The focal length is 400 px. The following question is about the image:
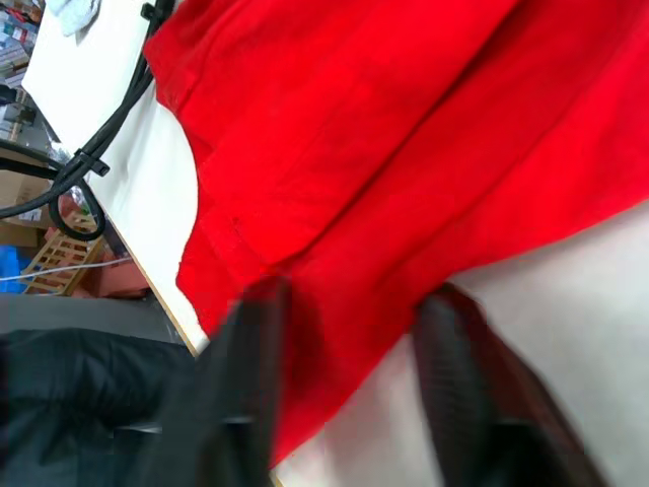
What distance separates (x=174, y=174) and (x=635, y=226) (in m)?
0.182

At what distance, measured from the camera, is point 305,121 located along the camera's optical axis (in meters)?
0.105

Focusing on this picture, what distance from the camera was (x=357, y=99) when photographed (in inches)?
3.80

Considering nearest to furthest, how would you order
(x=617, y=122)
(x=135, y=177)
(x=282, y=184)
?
(x=617, y=122), (x=282, y=184), (x=135, y=177)

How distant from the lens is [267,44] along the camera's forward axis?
13.5 cm

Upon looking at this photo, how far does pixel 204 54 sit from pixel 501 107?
110 mm

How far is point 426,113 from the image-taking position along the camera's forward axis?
90mm

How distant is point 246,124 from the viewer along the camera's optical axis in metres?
0.120

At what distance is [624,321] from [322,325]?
2.43 inches

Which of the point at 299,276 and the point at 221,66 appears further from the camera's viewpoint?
the point at 221,66

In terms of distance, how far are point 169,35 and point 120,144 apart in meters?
0.108

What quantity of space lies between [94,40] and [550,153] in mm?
384

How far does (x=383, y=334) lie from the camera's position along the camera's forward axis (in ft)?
0.292

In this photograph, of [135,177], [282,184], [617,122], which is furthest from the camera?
[135,177]

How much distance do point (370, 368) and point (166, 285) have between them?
0.121 meters

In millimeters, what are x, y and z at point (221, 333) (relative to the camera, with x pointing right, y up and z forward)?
(-19, -17, 73)

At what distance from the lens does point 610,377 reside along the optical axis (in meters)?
0.077

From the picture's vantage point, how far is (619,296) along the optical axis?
3.14 inches

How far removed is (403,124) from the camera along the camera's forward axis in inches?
3.59

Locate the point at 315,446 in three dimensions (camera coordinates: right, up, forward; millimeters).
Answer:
(-3, -57, 108)

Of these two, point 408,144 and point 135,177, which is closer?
point 408,144

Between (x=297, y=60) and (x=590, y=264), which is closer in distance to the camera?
(x=590, y=264)

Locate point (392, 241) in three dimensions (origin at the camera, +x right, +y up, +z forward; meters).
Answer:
(0.015, 0.000, 0.088)
